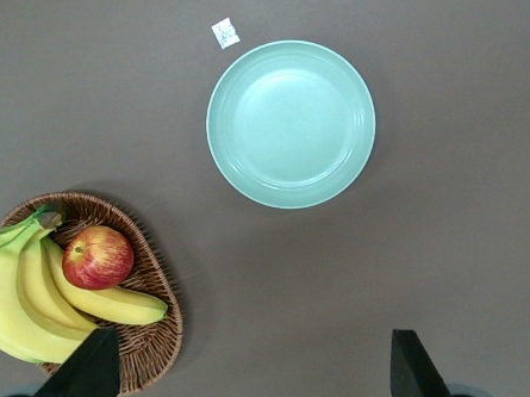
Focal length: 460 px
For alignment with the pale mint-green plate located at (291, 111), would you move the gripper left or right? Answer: right
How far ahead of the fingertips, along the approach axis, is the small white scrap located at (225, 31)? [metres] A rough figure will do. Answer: 0.40 m
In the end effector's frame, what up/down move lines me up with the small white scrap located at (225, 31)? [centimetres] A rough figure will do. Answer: up: 19 cm
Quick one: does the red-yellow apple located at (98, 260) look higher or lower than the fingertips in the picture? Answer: higher
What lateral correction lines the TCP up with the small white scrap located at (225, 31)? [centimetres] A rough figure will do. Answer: left: 6 cm
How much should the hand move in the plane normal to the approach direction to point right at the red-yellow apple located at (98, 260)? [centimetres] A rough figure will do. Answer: left: 20 cm, down: 8 cm
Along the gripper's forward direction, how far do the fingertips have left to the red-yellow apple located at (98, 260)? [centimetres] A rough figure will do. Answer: 35 cm
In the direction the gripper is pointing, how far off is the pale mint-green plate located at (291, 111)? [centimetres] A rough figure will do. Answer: 40 cm
